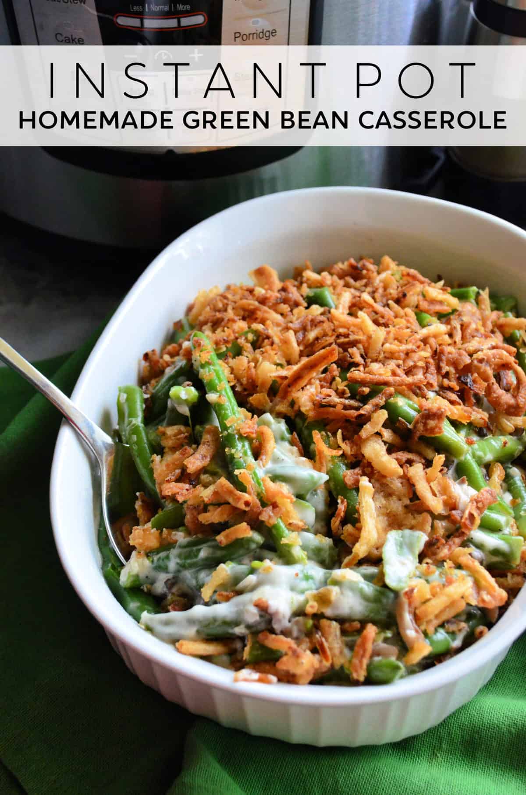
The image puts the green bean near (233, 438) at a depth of 43 cm.
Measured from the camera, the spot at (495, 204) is 59 cm away.
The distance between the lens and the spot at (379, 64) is 53 cm.
